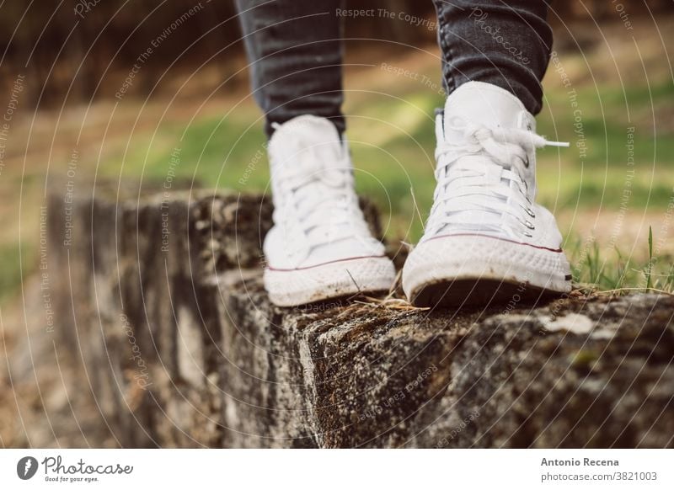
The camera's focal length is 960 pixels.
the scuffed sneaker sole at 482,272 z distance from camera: 22.7 inches
